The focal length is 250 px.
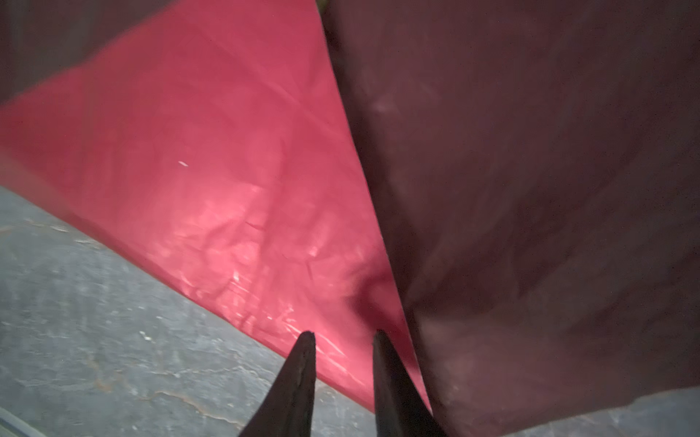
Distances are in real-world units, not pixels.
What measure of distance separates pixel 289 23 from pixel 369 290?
128mm

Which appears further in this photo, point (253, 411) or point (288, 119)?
point (253, 411)

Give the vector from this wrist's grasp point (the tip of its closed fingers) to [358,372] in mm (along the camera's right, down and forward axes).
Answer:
(9, 33, 39)

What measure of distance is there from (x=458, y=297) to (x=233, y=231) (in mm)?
123

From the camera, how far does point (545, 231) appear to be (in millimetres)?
118

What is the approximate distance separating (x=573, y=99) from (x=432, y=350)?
0.437 ft

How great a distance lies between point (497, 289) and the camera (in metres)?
0.124

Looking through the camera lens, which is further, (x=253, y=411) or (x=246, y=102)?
(x=253, y=411)

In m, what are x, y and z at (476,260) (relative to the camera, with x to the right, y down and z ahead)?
(0.068, 0.025, 0.125)

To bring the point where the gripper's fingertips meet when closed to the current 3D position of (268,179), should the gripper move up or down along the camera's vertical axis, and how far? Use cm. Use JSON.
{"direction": "up", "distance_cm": 6.4}

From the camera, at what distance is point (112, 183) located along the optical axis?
137mm

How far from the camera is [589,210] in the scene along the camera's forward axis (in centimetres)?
11.4

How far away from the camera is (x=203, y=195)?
12.6cm

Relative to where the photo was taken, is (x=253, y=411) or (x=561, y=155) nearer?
(x=561, y=155)

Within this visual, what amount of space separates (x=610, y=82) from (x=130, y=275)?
0.937 feet

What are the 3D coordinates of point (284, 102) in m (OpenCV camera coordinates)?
(-0.029, -0.048, 0.118)

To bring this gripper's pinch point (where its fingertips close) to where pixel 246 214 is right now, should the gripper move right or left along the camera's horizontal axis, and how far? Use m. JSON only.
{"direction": "left", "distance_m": 0.049}

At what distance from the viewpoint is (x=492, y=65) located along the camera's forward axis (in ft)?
0.381

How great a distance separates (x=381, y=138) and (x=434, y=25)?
5.6 centimetres

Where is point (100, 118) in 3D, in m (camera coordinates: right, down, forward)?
(-0.132, -0.046, 0.133)

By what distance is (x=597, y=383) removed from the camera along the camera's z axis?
119 mm

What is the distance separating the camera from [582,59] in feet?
0.359

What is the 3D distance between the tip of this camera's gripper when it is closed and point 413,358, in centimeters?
6.0

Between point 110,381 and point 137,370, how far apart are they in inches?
1.07

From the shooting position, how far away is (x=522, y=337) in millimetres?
124
